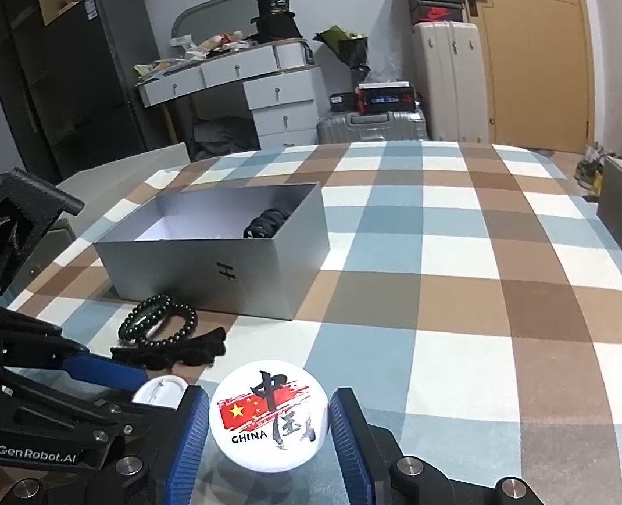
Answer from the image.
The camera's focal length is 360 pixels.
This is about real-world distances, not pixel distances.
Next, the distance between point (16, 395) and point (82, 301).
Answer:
242mm
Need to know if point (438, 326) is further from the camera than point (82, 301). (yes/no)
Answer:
no
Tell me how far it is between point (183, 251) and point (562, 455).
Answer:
264mm
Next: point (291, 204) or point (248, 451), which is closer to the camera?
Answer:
point (248, 451)
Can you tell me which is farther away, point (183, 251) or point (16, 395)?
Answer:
point (183, 251)
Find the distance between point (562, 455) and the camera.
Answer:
123mm
